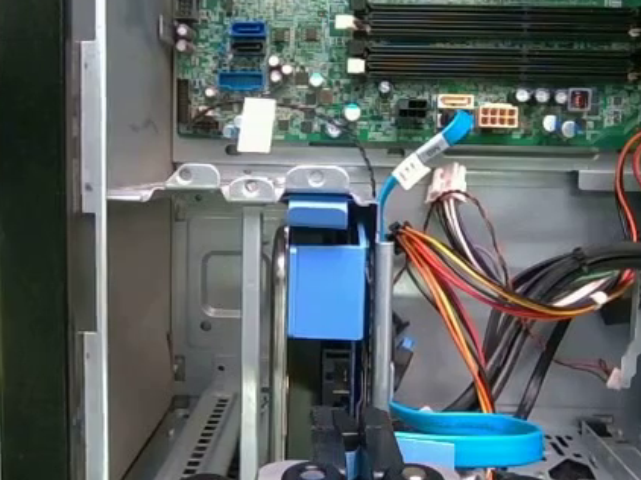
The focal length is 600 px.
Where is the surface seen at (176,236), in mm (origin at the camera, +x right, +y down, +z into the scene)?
(-78, -2, 326)

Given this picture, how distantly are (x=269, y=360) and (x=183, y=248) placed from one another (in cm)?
16.2

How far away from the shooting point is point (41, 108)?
148 millimetres

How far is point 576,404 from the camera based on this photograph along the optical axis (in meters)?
0.334

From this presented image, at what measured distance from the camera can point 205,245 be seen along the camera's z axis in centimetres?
32.7

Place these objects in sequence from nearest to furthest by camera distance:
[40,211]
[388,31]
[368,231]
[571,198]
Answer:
[40,211] < [368,231] < [388,31] < [571,198]

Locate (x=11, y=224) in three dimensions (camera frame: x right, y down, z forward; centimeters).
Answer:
(-7.9, -0.4, 15.2)

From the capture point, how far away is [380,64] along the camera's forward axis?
0.956 feet

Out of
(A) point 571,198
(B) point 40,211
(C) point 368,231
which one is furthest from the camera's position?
(A) point 571,198

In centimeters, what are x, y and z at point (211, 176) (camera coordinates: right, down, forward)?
(-3.0, -1.7, 16.4)

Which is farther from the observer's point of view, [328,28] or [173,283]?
[173,283]

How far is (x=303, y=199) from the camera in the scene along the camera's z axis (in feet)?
0.551

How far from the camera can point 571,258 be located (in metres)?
0.269

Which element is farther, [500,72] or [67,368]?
[500,72]

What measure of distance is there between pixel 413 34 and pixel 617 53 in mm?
100

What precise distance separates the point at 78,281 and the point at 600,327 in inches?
10.88

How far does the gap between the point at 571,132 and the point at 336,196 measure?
178 mm

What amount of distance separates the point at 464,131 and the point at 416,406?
158 millimetres

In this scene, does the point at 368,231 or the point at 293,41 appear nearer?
the point at 368,231

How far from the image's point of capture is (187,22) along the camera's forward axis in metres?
0.294

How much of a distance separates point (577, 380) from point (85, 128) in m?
0.288

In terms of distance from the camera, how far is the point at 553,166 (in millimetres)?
312

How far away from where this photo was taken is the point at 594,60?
29.0 centimetres
